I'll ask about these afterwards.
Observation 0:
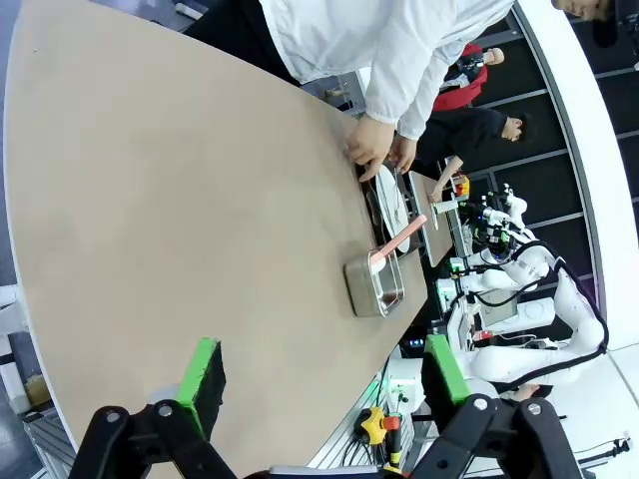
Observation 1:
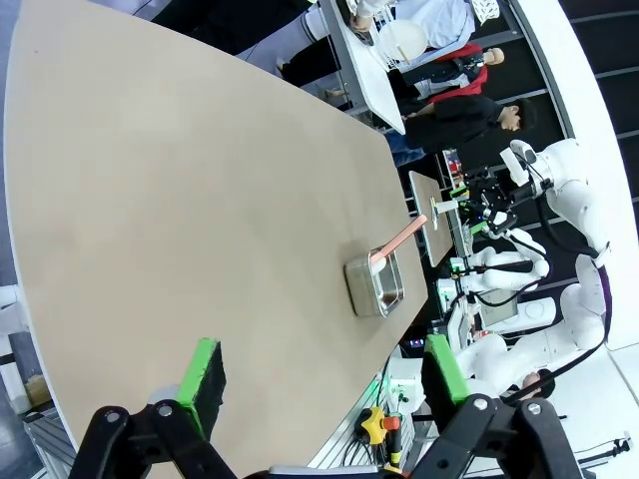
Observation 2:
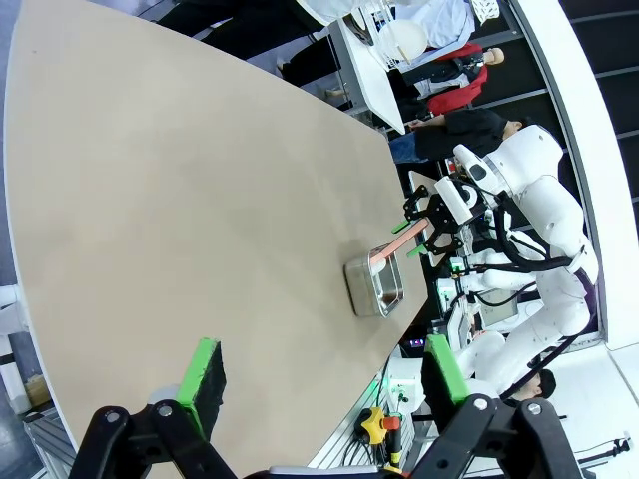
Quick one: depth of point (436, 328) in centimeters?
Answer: 209.5
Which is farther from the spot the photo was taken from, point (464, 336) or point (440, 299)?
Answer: point (464, 336)
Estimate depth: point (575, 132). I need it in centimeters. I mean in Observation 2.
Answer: 362.5
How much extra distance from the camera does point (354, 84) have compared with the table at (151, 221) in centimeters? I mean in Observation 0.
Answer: 92.6
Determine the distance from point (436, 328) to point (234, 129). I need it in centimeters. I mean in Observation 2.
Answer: 194.9
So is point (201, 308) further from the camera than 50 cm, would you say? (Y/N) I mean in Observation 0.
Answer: N.
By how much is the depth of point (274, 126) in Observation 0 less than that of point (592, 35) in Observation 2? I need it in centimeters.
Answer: 264.5
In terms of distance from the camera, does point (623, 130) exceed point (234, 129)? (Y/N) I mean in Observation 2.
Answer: Y.
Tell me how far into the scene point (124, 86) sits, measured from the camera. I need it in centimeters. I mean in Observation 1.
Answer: 31.0
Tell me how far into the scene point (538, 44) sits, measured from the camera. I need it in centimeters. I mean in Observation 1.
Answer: 372.0
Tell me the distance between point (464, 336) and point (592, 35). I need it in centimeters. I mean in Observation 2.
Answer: 435.8
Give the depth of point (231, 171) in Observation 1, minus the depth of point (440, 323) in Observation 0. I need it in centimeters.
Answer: -165.1
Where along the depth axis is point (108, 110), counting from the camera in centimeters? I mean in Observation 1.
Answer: 28.9
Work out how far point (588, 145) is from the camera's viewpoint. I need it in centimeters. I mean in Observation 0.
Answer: 355.3
